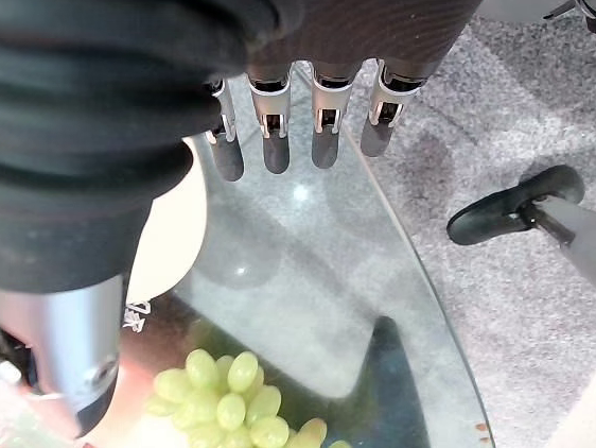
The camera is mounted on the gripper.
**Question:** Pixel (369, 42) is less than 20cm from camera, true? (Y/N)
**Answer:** Y

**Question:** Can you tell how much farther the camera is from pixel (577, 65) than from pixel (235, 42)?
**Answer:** Around 45.2cm

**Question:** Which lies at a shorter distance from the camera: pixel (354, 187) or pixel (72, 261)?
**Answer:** Pixel (72, 261)

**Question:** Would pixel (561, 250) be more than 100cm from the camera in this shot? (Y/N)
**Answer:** N

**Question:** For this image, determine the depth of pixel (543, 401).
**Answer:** Around 79.1cm

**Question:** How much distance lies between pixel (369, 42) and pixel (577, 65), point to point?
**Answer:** Around 61.5cm

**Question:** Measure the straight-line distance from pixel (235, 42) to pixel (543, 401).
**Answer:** Around 105.3cm

